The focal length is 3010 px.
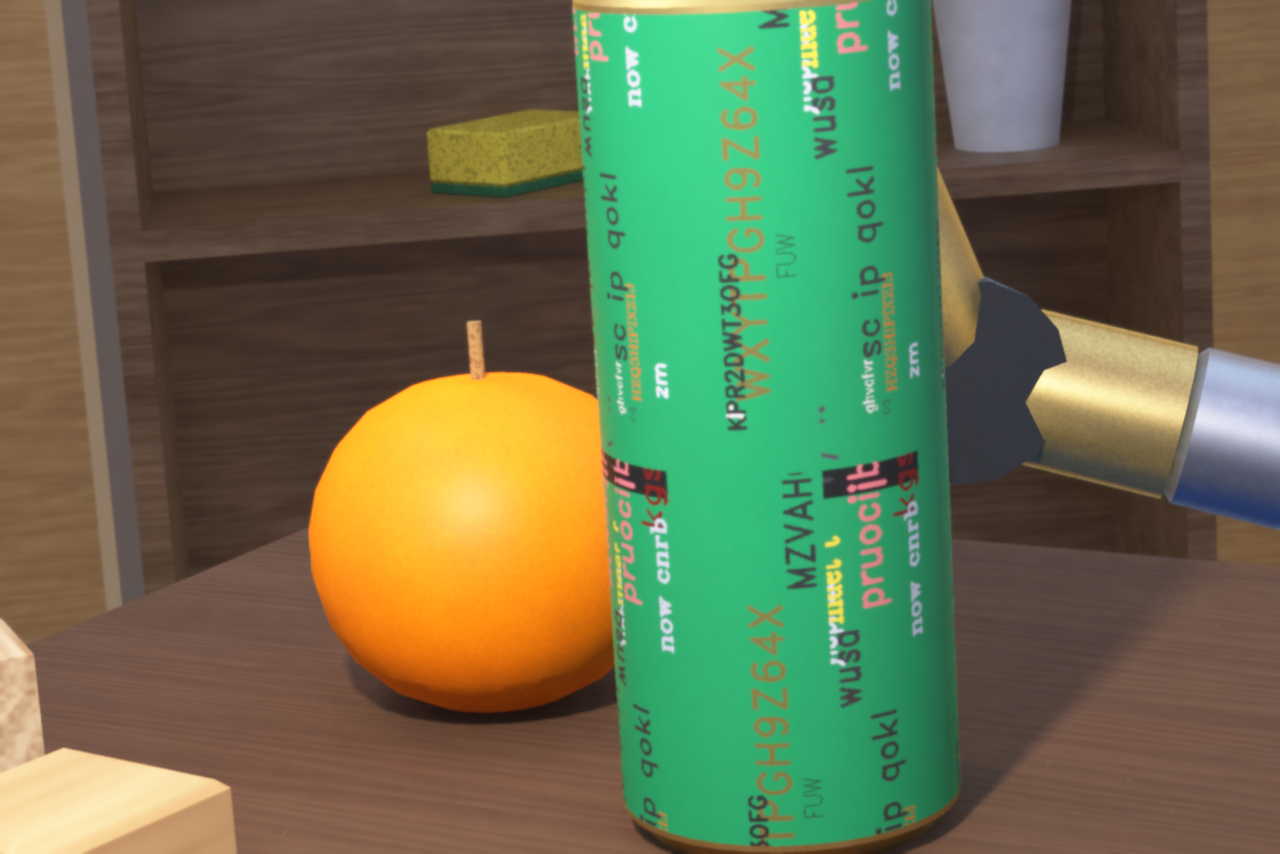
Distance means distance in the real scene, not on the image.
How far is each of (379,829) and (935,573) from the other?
10.0 centimetres

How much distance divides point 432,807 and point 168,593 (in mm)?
155

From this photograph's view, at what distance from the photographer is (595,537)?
51.2 cm

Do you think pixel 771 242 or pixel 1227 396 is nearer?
pixel 771 242

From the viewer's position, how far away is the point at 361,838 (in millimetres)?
478

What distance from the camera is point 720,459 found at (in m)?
0.437

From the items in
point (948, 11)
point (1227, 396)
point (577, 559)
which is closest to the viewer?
point (577, 559)

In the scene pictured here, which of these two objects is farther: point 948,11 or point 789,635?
point 948,11

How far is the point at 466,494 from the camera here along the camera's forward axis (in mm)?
507

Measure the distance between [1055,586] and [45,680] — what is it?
0.197 metres

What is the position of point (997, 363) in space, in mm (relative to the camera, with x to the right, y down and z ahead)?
(98, -17, 823)

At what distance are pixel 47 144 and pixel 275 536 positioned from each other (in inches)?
38.90

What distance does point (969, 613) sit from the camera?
0.579 meters

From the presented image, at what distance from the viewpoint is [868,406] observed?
43.8cm

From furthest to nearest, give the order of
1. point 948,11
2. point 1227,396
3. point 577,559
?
point 948,11 → point 1227,396 → point 577,559

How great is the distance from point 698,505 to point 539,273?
53.47 inches

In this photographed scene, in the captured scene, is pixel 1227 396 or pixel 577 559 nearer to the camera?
pixel 577 559

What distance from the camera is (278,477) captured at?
1.801 metres

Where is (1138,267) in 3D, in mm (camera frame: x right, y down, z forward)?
(293, -94, 1766)

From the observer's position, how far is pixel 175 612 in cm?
61.3

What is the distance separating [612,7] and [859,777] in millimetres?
119

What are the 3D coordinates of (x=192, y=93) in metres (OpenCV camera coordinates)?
(-0.260, -0.194, 1.747)

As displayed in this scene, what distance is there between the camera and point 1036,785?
0.483 metres
